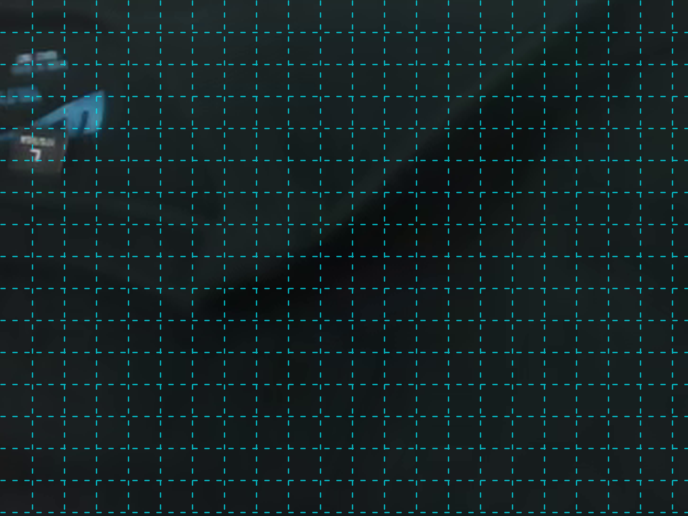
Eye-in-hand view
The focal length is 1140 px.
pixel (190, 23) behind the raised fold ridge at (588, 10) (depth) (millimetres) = 57
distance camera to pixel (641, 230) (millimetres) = 257
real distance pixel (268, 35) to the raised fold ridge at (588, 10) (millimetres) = 94
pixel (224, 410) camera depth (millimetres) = 270
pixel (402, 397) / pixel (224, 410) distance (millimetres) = 43
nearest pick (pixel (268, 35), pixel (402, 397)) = pixel (402, 397)
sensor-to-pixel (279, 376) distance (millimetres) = 270
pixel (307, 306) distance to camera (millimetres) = 277
